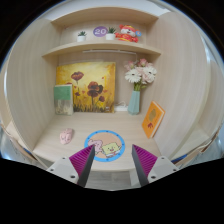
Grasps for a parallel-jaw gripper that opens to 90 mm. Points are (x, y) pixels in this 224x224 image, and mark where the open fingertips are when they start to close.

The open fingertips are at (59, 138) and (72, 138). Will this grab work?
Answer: Yes

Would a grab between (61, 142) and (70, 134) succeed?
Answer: No

